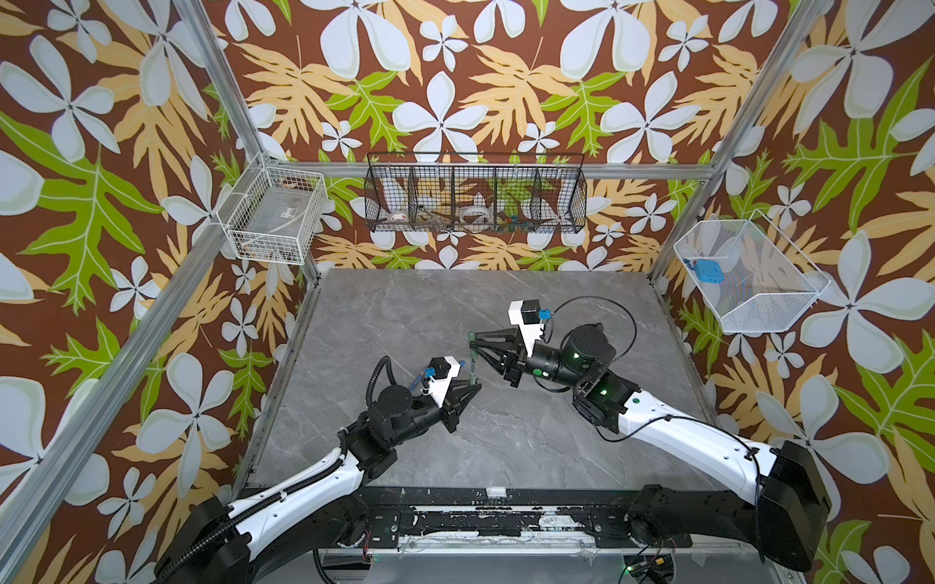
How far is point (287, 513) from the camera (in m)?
0.47
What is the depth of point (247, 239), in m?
0.78
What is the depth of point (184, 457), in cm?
68.7
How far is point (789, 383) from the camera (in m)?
0.73
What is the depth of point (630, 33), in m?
0.73
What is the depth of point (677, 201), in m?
1.05
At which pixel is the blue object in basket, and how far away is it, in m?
(707, 269), 0.873 m
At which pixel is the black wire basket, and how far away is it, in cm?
(413, 193), 99.1 cm
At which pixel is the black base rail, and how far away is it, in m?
(403, 518), 0.770 m
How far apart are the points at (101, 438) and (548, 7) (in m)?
1.04
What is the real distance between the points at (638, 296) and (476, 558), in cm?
90.1
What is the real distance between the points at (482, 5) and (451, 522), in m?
1.06
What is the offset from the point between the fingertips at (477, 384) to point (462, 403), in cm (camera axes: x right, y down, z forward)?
-3.2, 3.5, -1.9
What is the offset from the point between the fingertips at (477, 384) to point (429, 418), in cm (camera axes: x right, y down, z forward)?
-9.2, 4.7, -7.9
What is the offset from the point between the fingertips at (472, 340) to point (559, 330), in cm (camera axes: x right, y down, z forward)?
13.9, -2.2, -7.4
